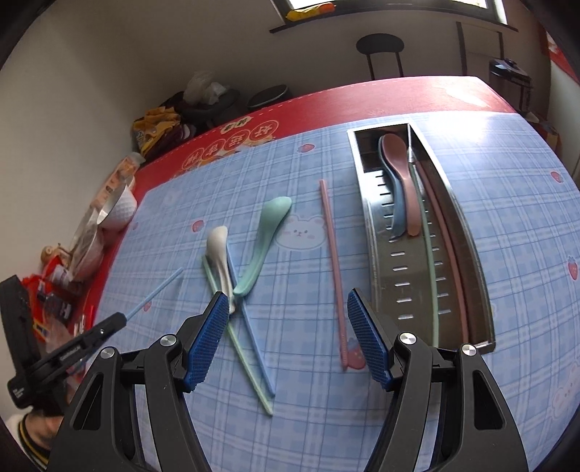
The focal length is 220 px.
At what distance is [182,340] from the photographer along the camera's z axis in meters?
0.08

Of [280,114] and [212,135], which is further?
[212,135]

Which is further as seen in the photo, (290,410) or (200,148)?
(200,148)

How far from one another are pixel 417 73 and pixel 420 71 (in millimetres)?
26

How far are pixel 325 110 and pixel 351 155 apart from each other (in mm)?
179

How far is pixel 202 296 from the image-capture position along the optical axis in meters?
0.27

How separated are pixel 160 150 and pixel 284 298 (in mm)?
896

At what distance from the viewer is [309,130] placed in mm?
383

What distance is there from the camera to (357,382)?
0.16m

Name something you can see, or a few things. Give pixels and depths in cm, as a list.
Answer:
- pink chopstick (335, 269): 21.7 cm
- green chopstick (243, 361): 20.0 cm
- beige spoon (219, 258): 28.0 cm
- green spoon (265, 232): 27.1 cm
- pink spoon (402, 174): 22.3 cm
- blue spoon (397, 218): 20.7 cm

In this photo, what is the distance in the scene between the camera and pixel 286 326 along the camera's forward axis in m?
0.21

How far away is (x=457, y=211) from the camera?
15.6cm

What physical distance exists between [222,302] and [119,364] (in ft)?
0.20

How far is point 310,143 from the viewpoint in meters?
0.36

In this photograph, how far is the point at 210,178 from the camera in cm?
42.7

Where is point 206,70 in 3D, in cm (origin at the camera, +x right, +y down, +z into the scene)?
(-40.3, -86.7, 84.8)

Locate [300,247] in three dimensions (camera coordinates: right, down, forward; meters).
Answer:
(0.016, 0.008, 0.253)

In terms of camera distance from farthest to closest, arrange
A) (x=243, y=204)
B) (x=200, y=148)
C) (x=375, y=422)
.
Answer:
(x=200, y=148) → (x=243, y=204) → (x=375, y=422)
